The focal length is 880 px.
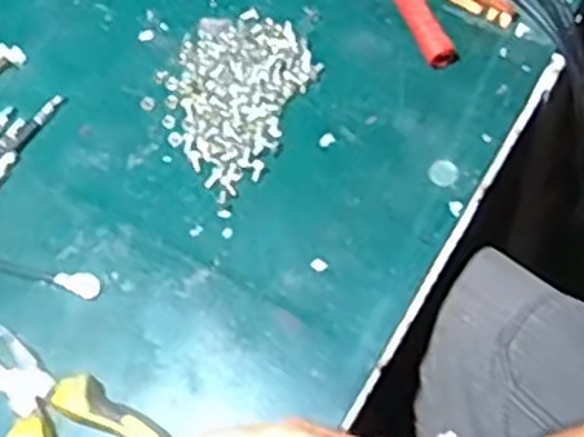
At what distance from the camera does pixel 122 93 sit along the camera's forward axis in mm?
708

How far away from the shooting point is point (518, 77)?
0.680 meters

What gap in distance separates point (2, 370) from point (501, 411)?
1.087 feet

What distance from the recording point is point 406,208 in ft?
2.080

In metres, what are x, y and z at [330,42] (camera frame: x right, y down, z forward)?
(0.032, -0.144, 0.707)

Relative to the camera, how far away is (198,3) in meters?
0.745

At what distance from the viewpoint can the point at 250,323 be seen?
24.05 inches

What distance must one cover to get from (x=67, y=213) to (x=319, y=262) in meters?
0.192

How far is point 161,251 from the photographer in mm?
642

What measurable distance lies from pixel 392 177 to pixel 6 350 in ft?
0.947

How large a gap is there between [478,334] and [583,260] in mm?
858

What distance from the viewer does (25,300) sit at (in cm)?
62.6

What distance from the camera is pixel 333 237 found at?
63.1 cm

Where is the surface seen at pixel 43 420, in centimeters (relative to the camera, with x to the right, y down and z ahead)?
(-15.5, 12.7, 58.3)

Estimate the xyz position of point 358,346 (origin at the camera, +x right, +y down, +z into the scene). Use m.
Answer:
(0.045, 0.084, 0.591)

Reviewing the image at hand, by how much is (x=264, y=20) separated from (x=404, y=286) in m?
0.260

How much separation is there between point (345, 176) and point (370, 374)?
0.500 feet

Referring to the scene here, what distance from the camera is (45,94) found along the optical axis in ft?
2.340
